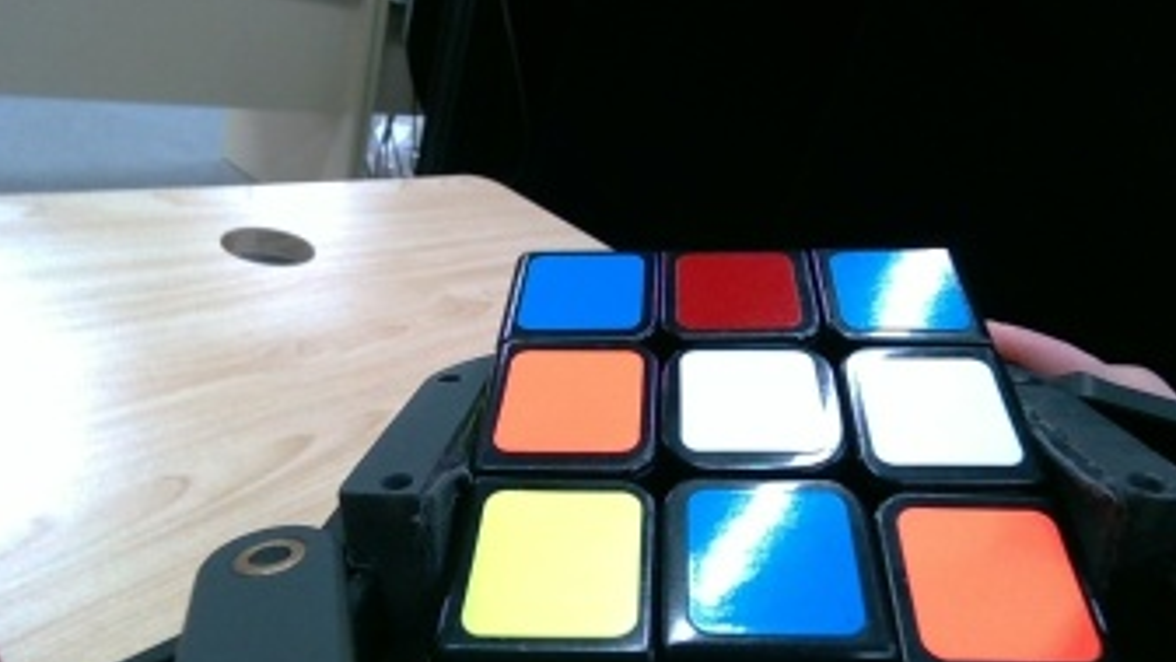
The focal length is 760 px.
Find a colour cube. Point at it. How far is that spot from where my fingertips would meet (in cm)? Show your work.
Where the fingertips would meet: pixel (718, 449), depth ≈ 11.4 cm
Colour cube: pixel (771, 625), depth ≈ 7.2 cm
Forward = object depth - fingertip depth = 7.2 - 11.4 = -4.2 cm
Right of the fingertips ≈ 0.2 cm
Down from the fingertips ≈ 1.4 cm
Distance = √(forward² + right² + down²) = √((-4.2)² + 0.2² + 1.4²) = 4.4 cm
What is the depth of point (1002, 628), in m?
0.072
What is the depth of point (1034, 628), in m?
0.073
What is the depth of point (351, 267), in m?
0.448
